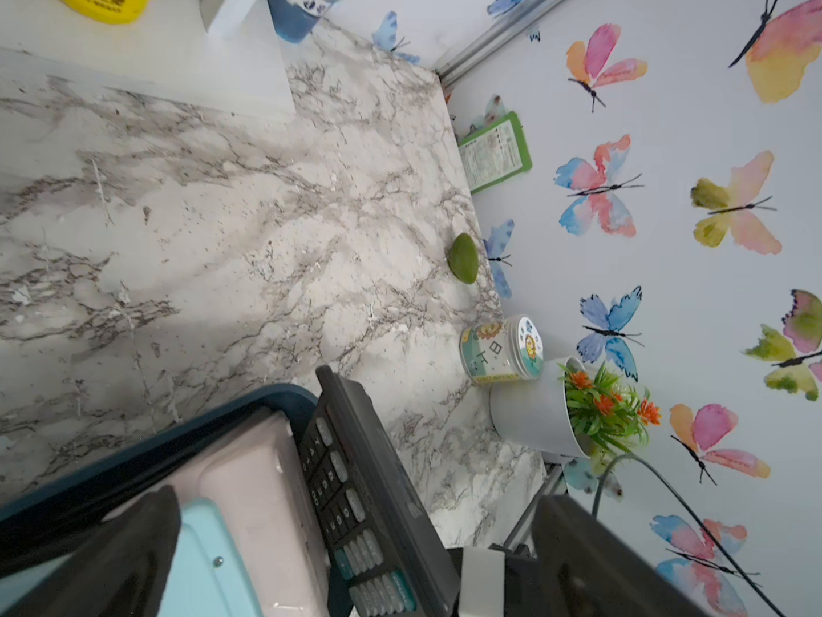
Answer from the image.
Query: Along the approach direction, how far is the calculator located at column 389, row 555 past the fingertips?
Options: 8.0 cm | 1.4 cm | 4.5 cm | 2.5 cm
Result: 4.5 cm
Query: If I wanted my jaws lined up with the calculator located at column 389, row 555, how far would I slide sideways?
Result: Right: 1.6 cm
